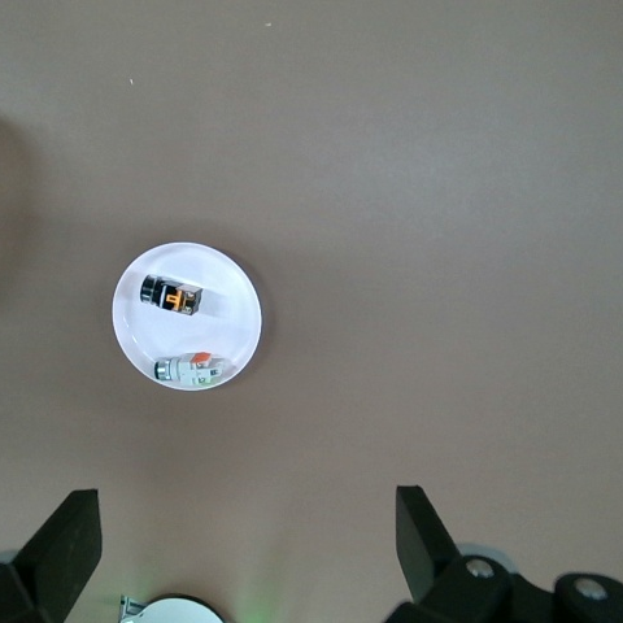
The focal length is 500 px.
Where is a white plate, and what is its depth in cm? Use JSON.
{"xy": [223, 330], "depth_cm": 62.3}
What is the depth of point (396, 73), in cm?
54.7
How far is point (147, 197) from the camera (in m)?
0.603
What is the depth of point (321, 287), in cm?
60.5
